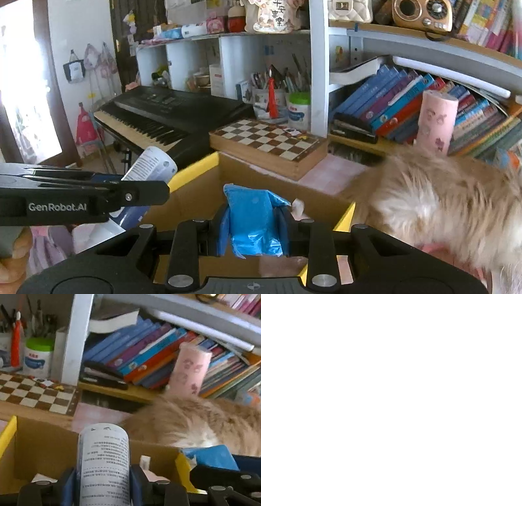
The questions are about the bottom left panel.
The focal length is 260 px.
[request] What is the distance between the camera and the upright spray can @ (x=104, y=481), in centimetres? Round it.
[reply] 12 centimetres
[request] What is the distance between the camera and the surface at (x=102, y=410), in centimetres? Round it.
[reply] 63 centimetres
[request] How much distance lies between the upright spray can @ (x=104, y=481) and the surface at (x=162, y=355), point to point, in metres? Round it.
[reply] 0.58 metres
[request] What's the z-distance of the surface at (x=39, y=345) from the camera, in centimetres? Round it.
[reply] 66 centimetres
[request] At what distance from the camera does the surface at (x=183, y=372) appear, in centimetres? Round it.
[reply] 62 centimetres
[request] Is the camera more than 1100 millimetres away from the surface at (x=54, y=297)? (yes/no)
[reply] no
